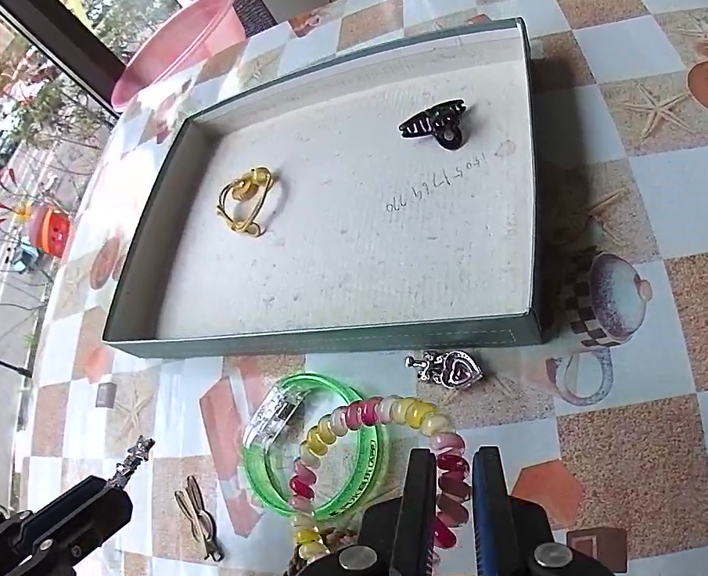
Based on this photo, what's the distance between the spot at (310, 91) and the spot at (407, 91)? Answer in inches. Tell me briefly. -> Approximately 3.2 inches.
Given the spot at (465, 219) and the spot at (407, 91), return the one farther from the camera. Answer in a sentence. -> The spot at (407, 91) is the more distant one.
Estimate the distance from the camera to the spot at (432, 186). Answer in inches. Answer in a sentence. -> I'd estimate 10.6 inches.
Say how far the spot at (254, 143) is from the spot at (90, 423). Answer in inches. Tell me briefly. -> About 10.2 inches.
What depth does the camera see the spot at (156, 298) at? Answer in inches. Tell me briefly. -> Close to 14.0 inches.
Please report the distance between the lens and the spot at (310, 91). Answer in inches. Answer in a sentence. -> It's about 14.1 inches away.
how far is it the spot at (432, 186) to the spot at (465, 219)
Answer in inches. Tell me briefly. -> Somewhere around 1.3 inches.
